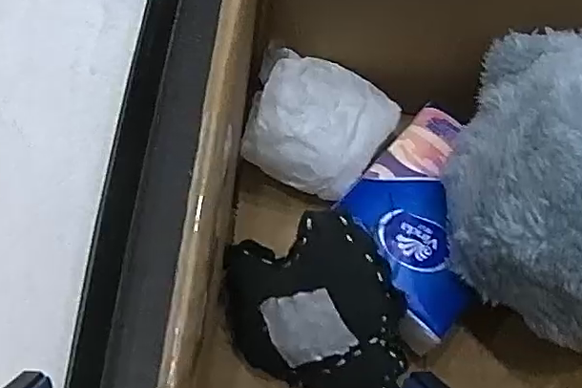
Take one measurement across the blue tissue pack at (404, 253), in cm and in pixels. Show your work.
True span ~ 6.9 cm
Endpoints: (396, 135), (412, 349)
Span in pixels = sqrt((412 - 396)**2 + (349 - 135)**2) = 215 px
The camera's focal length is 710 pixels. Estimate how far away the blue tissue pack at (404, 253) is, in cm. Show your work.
Depth = focal length * true span / span in pixels = 710 * 6.9 / 215 = 22.8 cm
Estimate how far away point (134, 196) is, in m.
0.244
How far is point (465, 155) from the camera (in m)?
0.191
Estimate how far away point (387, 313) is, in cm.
19.2
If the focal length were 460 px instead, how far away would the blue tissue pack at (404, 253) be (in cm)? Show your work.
Depth = focal length * true span / span in pixels = 460 * 6.9 / 215 = 14.8 cm
